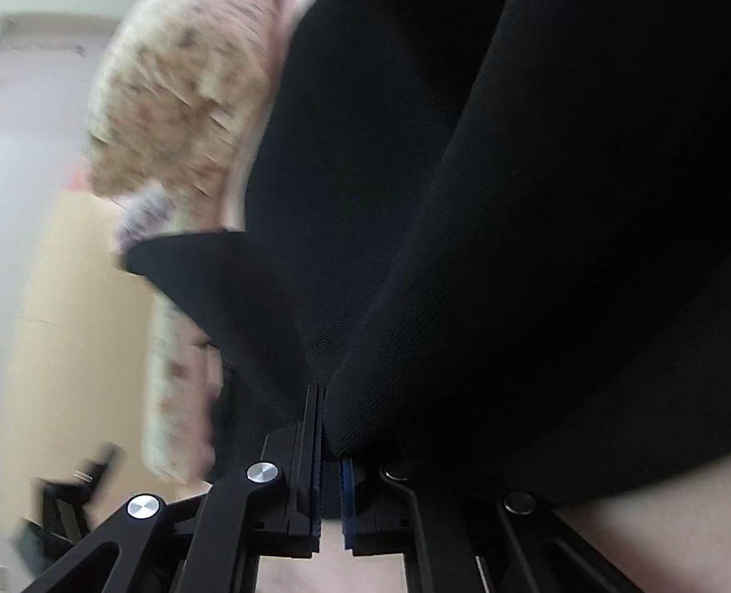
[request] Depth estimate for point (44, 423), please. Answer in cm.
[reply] about 75.5 centimetres
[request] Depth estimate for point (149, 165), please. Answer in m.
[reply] about 0.709 metres
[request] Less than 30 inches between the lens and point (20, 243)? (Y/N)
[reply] N
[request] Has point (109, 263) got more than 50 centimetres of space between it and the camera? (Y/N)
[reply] Y
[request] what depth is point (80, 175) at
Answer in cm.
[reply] about 113.1 centimetres
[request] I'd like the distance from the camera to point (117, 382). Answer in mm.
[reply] about 898 millimetres
